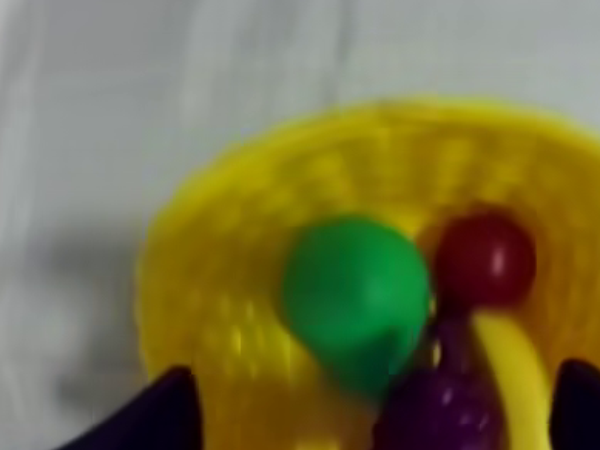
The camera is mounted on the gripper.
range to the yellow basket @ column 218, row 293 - 11 in.
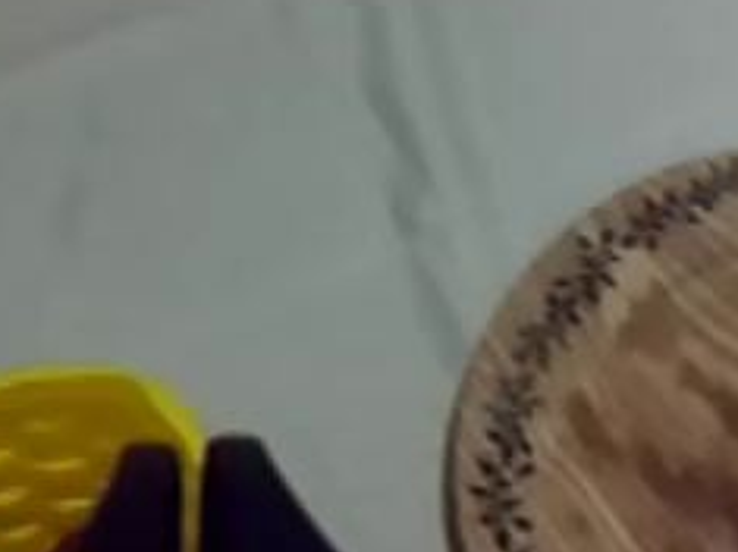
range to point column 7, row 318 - 23 in.
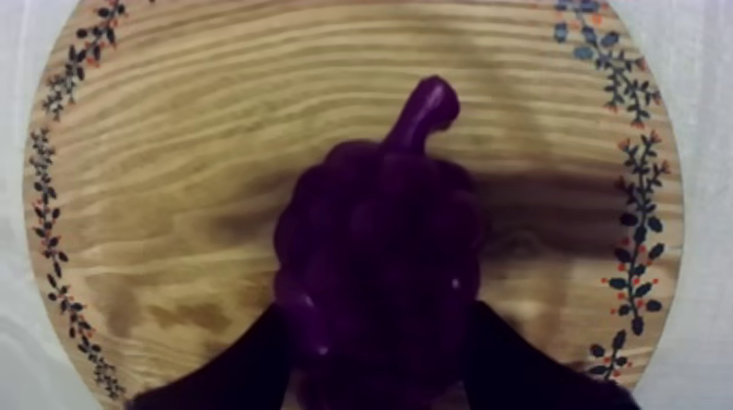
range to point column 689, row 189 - 5 in.
